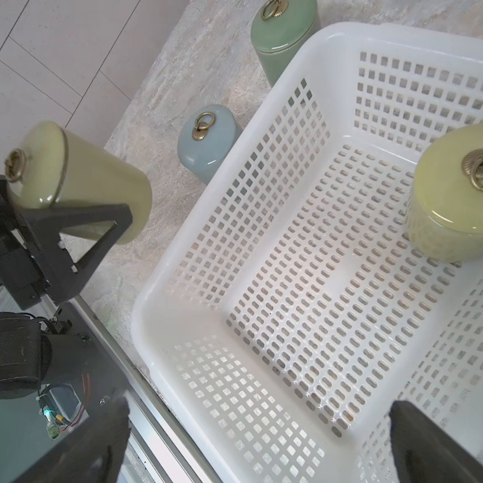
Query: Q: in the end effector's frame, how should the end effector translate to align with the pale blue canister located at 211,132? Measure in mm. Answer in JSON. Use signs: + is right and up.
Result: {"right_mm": -58, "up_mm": 64}
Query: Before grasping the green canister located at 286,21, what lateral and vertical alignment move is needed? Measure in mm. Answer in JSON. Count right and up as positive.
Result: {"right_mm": 28, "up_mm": 168}
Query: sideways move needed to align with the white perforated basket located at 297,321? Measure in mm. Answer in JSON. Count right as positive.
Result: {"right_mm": 44}
